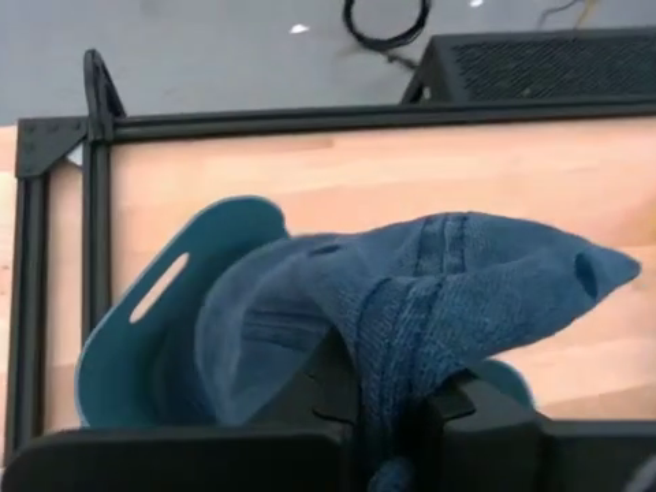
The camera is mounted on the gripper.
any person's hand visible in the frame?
no, none visible
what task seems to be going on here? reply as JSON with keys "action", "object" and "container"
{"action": "moving into or out of container", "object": "blue fabric item", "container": "teal bin with handle slot"}
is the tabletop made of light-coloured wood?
yes, looks like it
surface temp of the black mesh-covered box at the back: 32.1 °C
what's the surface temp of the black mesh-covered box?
The black mesh-covered box has a surface temp of 32.1 °C.
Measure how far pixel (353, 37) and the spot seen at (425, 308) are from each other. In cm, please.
167.4
